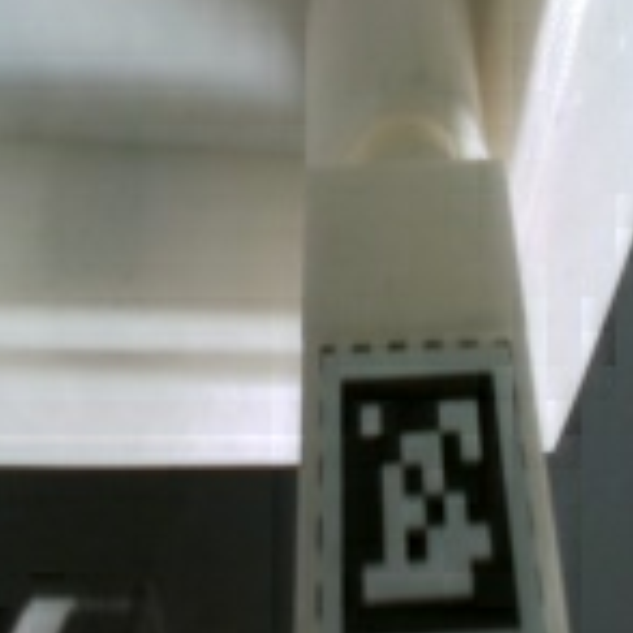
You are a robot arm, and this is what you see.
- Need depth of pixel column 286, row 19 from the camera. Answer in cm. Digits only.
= 13.4
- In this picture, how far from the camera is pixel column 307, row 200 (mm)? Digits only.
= 103
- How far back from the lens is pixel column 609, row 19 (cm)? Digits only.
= 10.3
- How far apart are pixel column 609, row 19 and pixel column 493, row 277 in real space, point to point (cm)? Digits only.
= 3.2
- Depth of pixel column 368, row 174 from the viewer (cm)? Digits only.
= 10.3
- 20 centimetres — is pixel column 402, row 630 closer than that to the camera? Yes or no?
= Yes
